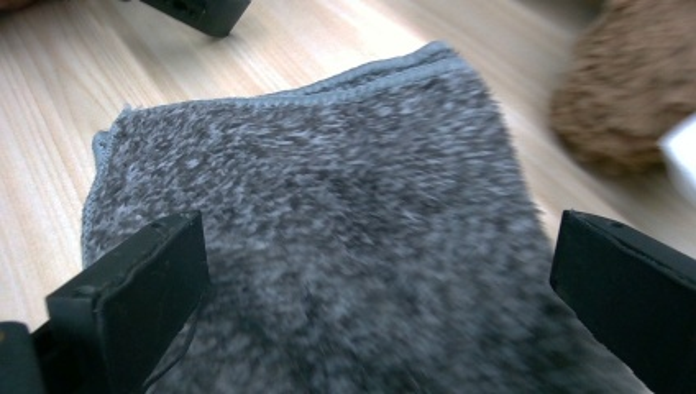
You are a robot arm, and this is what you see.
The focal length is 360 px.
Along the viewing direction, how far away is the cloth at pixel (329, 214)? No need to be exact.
11 centimetres.
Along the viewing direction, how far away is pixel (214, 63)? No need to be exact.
17 centimetres.
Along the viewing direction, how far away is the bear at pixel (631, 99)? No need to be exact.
11 centimetres.
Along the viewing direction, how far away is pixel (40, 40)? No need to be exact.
18 centimetres.
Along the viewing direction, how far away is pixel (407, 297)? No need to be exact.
10 centimetres.
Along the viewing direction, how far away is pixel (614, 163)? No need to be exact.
12 centimetres.
